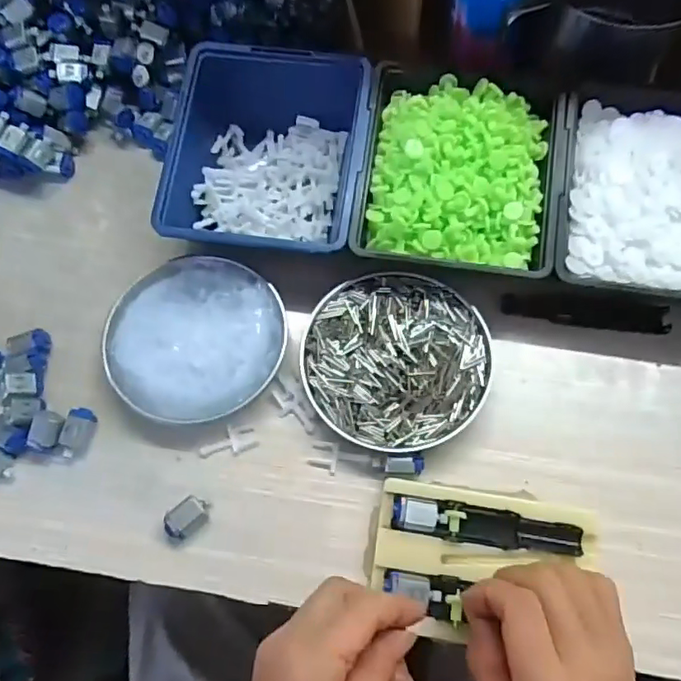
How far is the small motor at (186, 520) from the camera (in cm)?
37.8
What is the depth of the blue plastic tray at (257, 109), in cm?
45.2
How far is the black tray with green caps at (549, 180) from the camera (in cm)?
42.5
